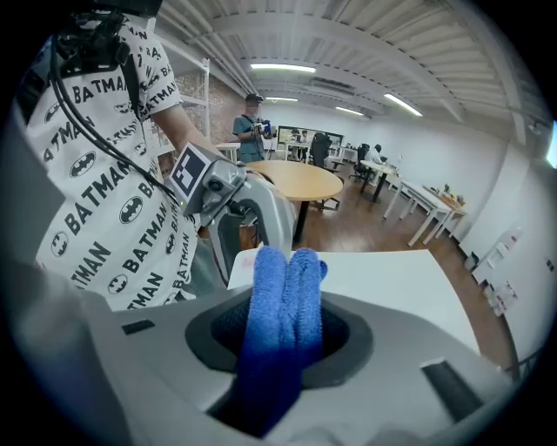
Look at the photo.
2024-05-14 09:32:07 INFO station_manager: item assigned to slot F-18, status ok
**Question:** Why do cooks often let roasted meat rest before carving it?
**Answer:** Resting helps the meat hold on to its juices when it is cut.

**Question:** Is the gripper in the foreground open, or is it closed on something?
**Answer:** It looks closed on a folded blue item.

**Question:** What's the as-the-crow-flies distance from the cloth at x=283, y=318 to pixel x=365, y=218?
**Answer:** 236.2 centimeters.

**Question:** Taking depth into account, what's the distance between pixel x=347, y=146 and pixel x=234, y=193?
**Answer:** 628.6 centimeters.

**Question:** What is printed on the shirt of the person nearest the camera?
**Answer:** It has the word BATMAN and bat emblems repeated all over it.

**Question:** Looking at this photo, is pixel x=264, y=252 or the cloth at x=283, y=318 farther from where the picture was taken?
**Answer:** Pixel x=264, y=252.

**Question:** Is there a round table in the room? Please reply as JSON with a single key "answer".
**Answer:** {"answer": "yes"}

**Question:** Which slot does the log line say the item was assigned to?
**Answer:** Slot F-18

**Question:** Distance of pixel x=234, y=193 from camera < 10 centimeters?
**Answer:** No.

